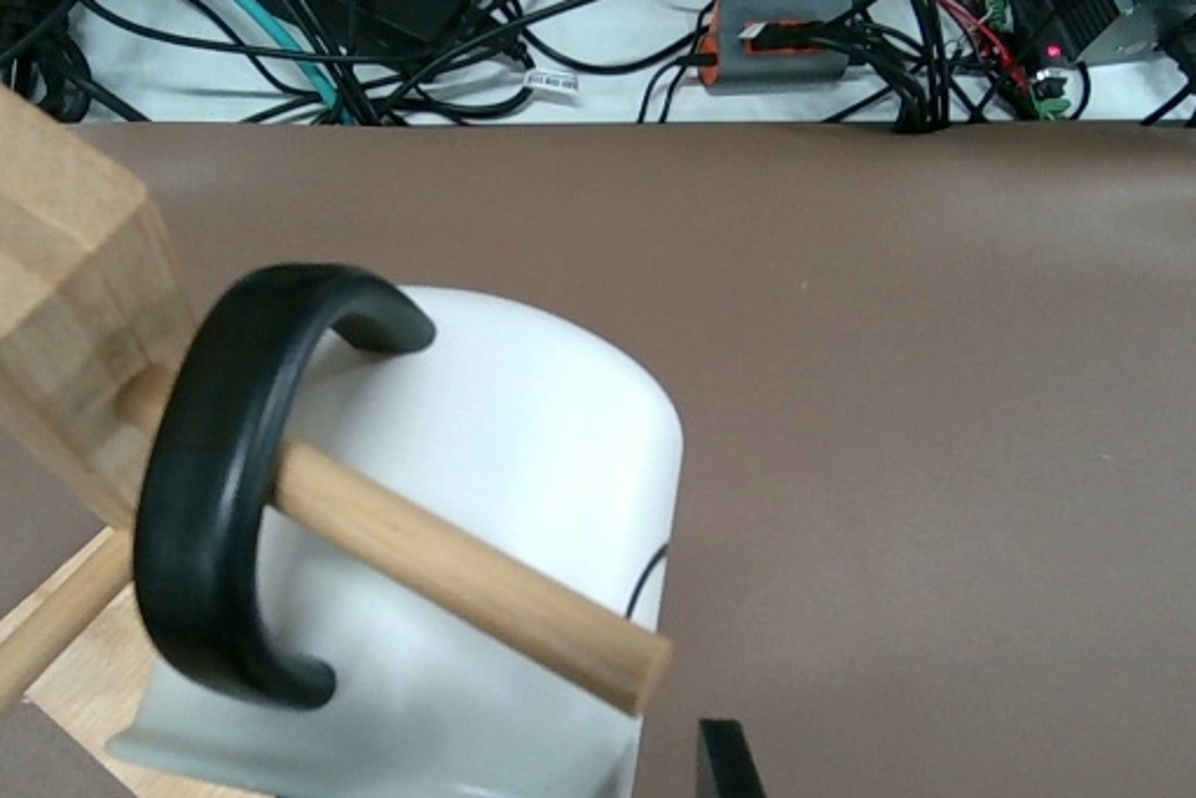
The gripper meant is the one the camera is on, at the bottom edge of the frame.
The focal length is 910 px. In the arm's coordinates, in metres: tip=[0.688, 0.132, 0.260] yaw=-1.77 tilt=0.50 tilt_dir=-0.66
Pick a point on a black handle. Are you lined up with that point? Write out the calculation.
Black handle: at (204, 492)
Going straight down, the gripper lands at: (533, 792)
Gap right in the image ≈ -0.045 m
Gap up in the image ≈ 0.027 m
Image right, in the arm's axes = (cos(yaw), sin(yaw)) = (cos(-1.77), sin(-1.77)) = (-0.198, -0.980)
Image up, in the arm's axes = (-sin(yaw), cos(yaw)) = (0.980, -0.198)
Move = gap right × image right + gap up × image up = -0.045 × (-0.198, -0.980) + 0.027 × (0.980, -0.198) = (0.035, 0.039) m
Target = tip + move = (0.688, 0.132) + (0.035, 0.039) = (0.723, 0.171) m
Length of the move = √(0.035² + 0.039²) = 0.052 m
Lined up (within 0.02 m)? 0.052 ≥ 0.02, so no
